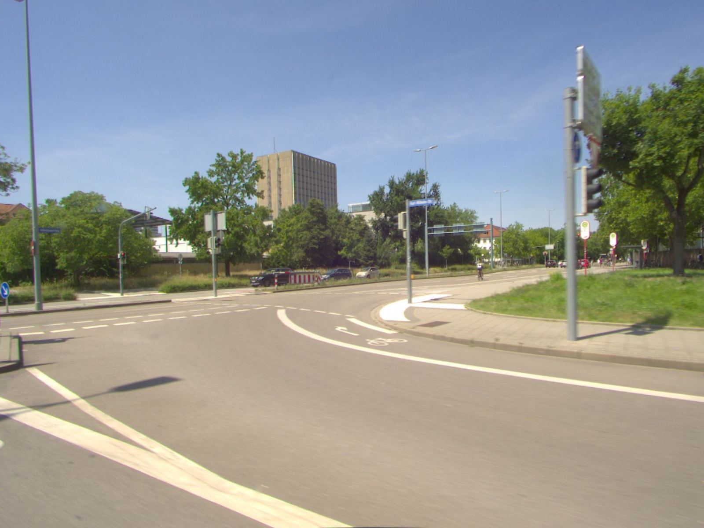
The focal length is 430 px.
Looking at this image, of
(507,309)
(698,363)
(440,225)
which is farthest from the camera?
(440,225)

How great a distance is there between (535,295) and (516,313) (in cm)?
410

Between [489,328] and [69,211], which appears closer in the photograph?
[489,328]

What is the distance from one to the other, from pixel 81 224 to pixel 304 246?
33695 millimetres

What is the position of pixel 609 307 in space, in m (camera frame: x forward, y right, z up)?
(11.30, 6.93, -1.12)

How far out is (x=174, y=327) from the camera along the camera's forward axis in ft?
36.7

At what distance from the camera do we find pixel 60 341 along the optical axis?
9.41m

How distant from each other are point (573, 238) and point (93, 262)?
41881mm

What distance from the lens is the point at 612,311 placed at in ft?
35.8

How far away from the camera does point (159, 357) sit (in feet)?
25.1

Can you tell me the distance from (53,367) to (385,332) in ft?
21.1

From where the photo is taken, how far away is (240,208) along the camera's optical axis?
52.5 metres

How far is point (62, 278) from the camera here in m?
45.6

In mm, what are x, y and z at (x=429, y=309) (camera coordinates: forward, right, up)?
(13392, 2445, -1389)

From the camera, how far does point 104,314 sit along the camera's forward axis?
14.8 m

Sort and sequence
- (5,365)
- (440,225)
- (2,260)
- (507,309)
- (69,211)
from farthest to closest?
(440,225)
(2,260)
(69,211)
(507,309)
(5,365)

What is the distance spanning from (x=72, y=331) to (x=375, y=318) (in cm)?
757

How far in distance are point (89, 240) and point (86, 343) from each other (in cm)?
3437

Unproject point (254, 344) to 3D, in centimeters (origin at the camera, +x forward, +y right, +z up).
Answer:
(887, -197, -157)

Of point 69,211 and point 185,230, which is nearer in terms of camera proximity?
point 69,211

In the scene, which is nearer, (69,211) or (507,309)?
(507,309)

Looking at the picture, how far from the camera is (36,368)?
686 cm

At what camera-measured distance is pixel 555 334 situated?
28.7ft
